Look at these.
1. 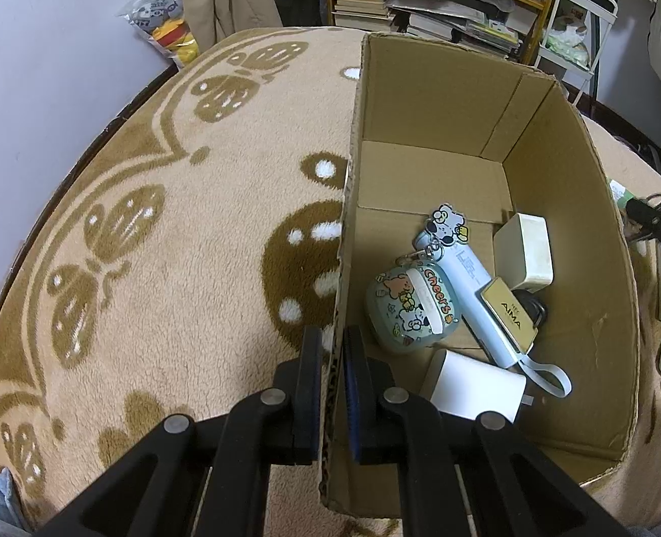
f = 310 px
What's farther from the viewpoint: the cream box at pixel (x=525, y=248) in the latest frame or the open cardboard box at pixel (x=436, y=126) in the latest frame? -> open cardboard box
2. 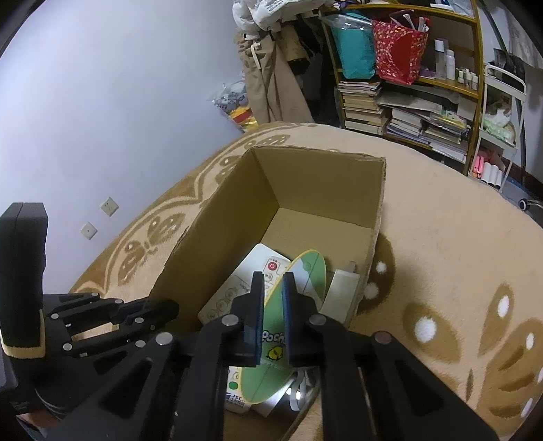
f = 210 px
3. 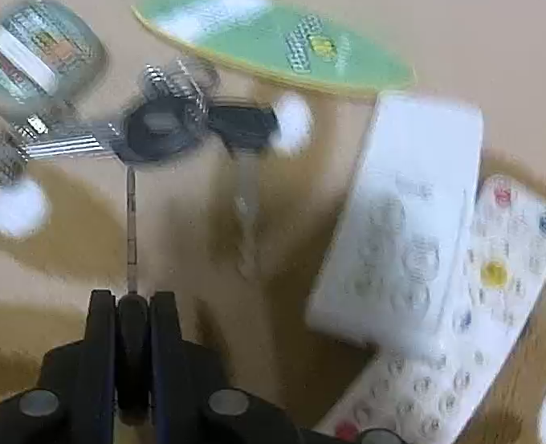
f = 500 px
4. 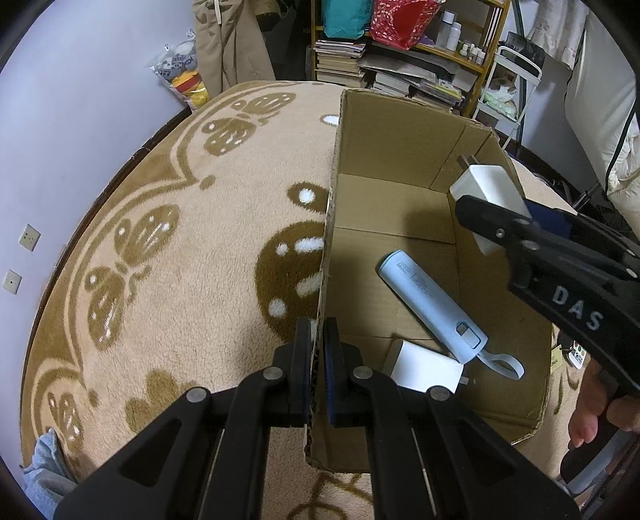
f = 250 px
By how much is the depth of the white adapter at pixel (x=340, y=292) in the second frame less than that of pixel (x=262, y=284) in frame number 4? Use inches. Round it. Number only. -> 2
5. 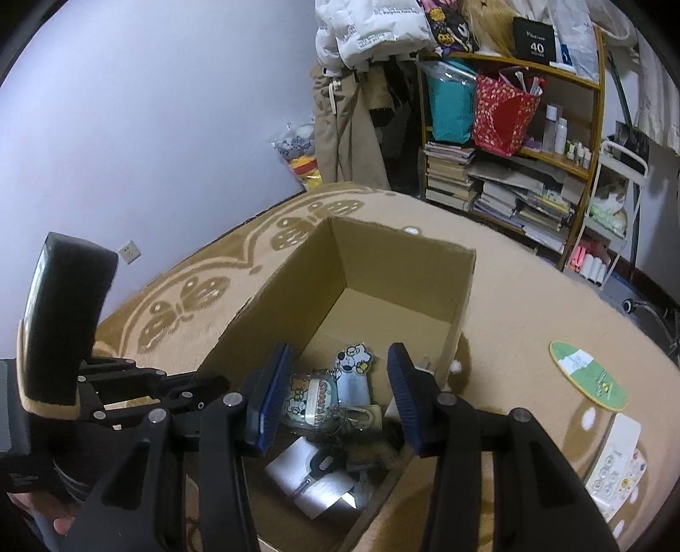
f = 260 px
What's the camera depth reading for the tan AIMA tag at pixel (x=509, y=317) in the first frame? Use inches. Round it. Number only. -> 7
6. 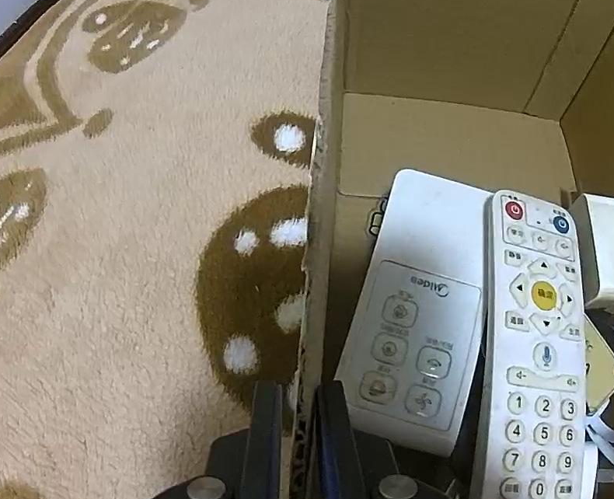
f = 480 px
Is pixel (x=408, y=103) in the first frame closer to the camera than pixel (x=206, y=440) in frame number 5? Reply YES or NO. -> NO.
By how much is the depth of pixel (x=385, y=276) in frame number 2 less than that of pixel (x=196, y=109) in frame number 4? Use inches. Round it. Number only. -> 26
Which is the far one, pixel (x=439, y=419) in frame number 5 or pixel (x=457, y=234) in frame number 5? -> pixel (x=457, y=234) in frame number 5
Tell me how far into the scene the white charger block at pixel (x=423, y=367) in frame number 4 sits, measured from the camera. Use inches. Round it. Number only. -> 6
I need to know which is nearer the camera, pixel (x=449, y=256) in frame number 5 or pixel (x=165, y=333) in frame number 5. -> pixel (x=449, y=256) in frame number 5
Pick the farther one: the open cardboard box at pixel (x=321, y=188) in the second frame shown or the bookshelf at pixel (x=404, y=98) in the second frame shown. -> bookshelf
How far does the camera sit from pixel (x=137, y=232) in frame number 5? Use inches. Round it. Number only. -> 35
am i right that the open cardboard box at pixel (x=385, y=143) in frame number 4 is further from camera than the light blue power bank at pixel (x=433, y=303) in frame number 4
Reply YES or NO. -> YES.
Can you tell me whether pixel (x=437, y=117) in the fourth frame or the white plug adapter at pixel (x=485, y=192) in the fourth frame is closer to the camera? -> white plug adapter at pixel (x=485, y=192) in the fourth frame
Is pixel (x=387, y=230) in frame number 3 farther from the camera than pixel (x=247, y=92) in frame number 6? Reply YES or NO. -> NO.
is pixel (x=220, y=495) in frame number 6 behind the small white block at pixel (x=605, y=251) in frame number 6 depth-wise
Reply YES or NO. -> NO.
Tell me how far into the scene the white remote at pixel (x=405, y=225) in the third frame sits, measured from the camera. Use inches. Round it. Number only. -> 7
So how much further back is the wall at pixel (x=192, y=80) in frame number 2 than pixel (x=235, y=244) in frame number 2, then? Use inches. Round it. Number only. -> 27
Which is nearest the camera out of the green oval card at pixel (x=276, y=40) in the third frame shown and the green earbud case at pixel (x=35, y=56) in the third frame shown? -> green earbud case
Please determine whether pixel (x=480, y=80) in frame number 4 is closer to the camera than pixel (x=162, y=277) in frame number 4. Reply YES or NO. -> NO.
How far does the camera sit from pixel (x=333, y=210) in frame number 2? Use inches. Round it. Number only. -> 10
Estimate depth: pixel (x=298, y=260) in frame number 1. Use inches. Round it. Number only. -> 9
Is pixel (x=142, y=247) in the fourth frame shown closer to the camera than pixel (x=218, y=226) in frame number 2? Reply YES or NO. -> NO.
